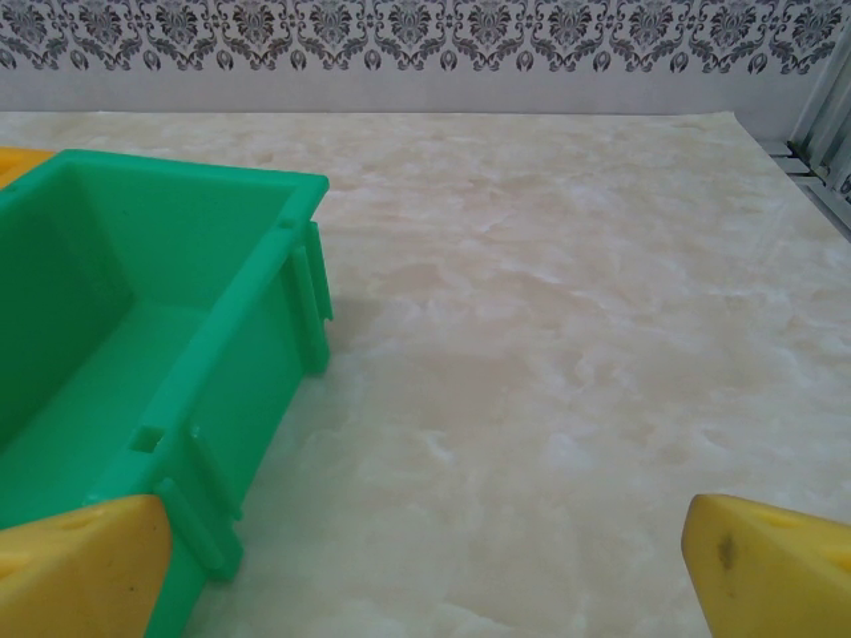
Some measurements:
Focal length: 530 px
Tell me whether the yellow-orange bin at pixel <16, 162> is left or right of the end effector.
Left.
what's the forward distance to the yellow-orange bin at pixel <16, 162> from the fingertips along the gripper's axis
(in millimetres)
157 millimetres.
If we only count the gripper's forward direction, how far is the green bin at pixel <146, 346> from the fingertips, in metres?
0.146 metres.
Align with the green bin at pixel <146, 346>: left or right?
Left.
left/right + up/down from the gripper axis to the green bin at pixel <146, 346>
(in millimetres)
130 millimetres to the left and 42 millimetres down.
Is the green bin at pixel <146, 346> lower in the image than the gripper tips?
No.
